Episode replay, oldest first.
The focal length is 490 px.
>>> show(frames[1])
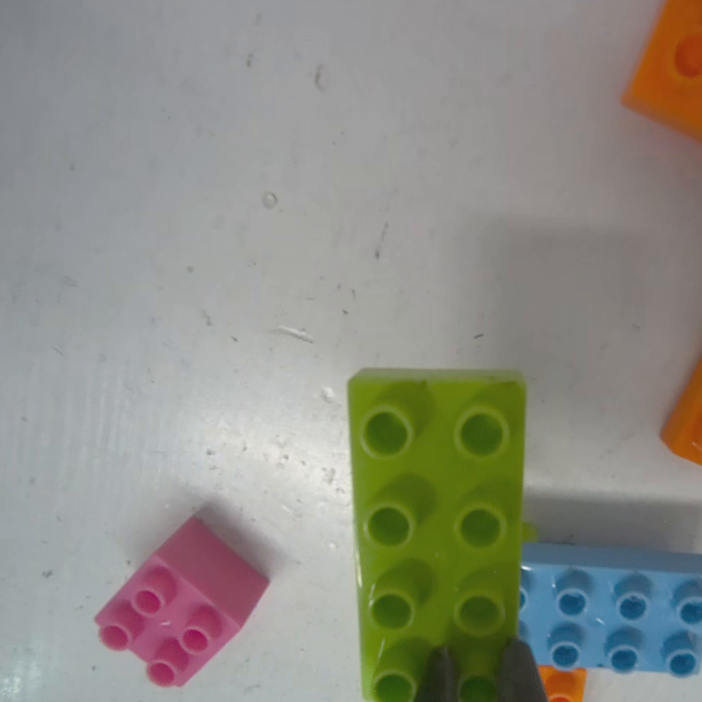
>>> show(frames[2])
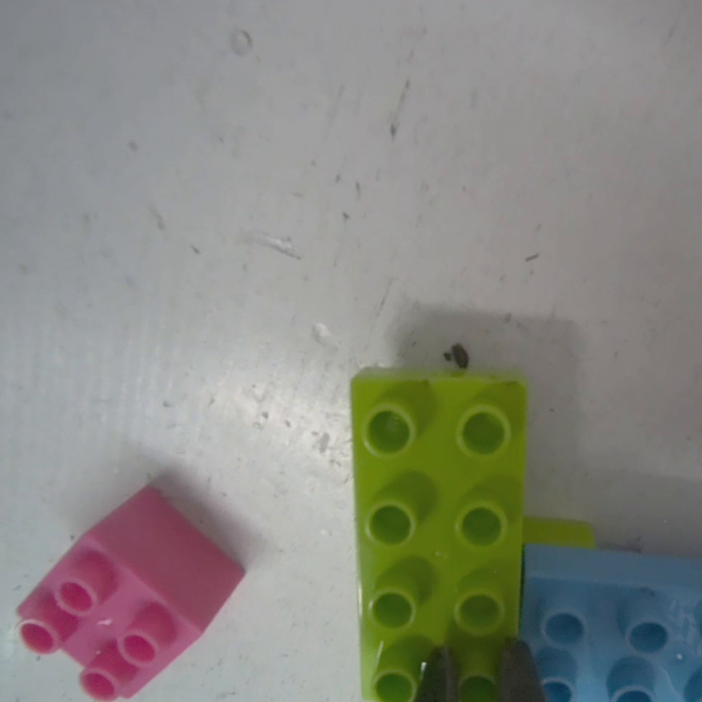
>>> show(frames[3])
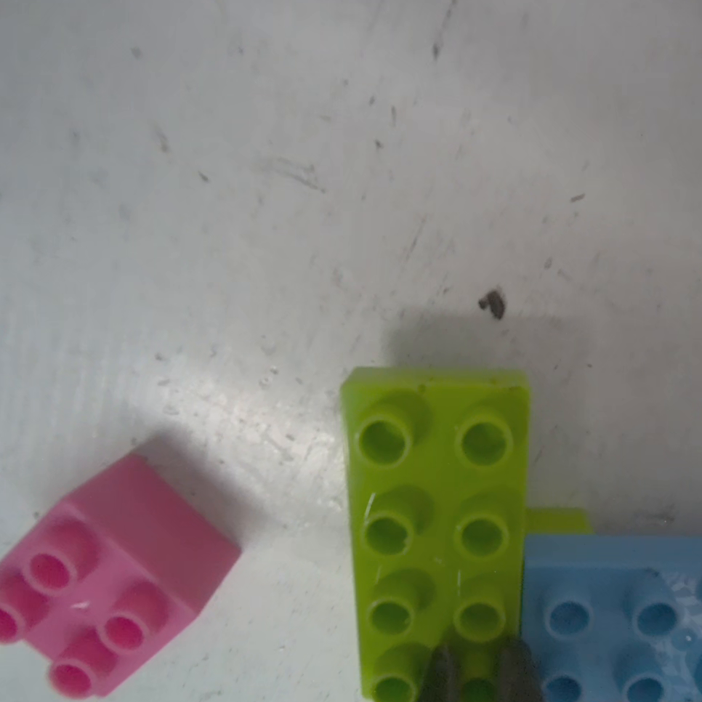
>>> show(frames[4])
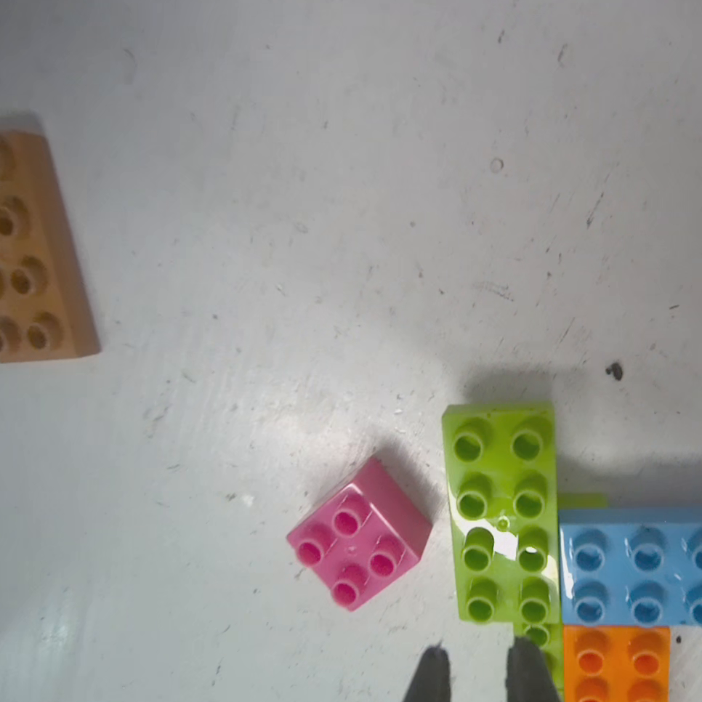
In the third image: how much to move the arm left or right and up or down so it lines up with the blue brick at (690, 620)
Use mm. right: 43, up: 11
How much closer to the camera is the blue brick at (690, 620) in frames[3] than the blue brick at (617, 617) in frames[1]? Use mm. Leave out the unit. 44
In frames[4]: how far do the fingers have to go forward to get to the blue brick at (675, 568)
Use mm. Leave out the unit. 42
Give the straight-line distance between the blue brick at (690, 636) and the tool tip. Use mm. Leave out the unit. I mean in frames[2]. 46
